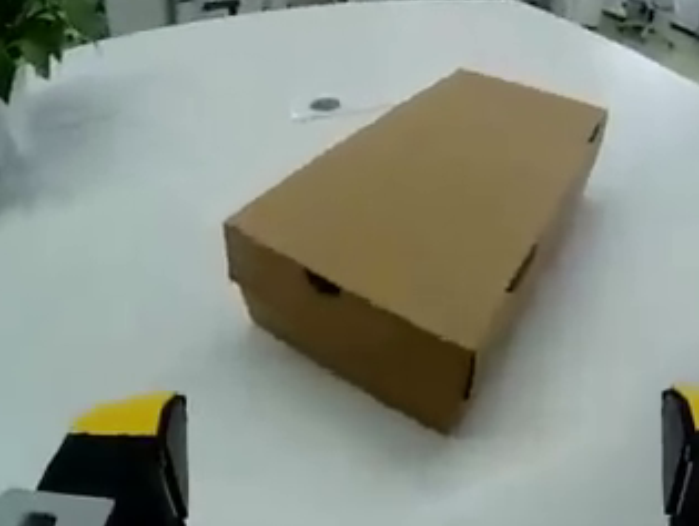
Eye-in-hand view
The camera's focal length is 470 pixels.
Operator: Give the depth of point <234, 56> relative to the camera. Round it. Tell me briefly.
Robot: It's roughly 0.73 m from the lens.
Operator: Can you estimate how far point <203, 114> is from point <518, 78>? Round it. Tell me briefly.
Robot: Just about 0.46 m.
Operator: Which is the more distant of point <518, 78> and point <418, 21>? Tell me briefly.
Robot: Point <418, 21> is the more distant one.
